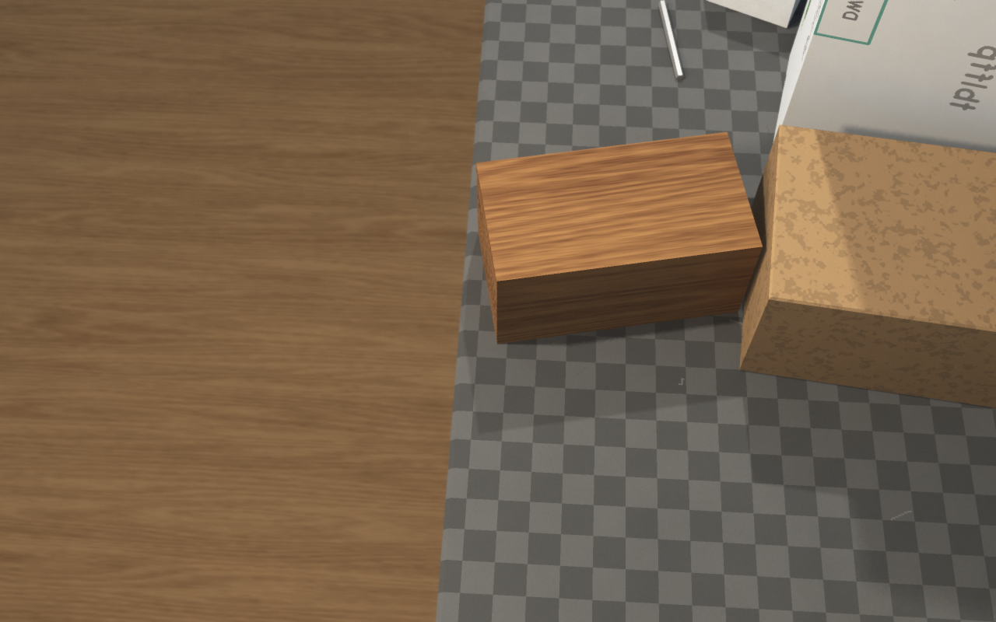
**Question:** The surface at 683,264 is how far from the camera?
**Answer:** 418 mm

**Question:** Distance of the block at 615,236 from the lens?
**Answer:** 417 mm

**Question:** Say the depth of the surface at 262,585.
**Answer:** 1325 mm

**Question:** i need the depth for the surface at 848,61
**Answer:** 431 mm

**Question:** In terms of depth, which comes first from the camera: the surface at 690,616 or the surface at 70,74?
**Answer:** The surface at 690,616

